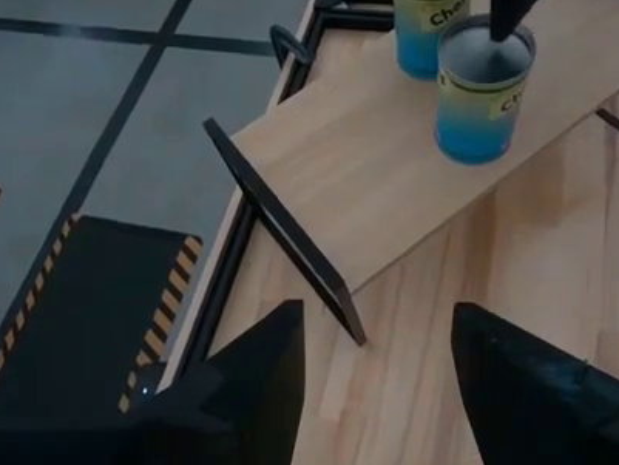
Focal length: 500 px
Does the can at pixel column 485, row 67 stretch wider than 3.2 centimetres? Yes
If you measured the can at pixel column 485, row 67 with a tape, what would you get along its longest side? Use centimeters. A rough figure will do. 10 centimetres
